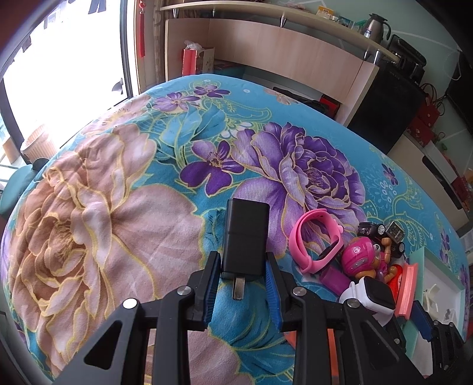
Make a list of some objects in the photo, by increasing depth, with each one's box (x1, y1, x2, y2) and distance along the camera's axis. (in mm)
white smartwatch: [338, 276, 396, 326]; 95 mm
pink toy figure: [341, 237, 397, 283]; 126 mm
purple cylinder: [319, 265, 351, 296]; 134 mm
pink wristband: [289, 209, 344, 274]; 139 mm
black toy car: [357, 221, 405, 258]; 148 mm

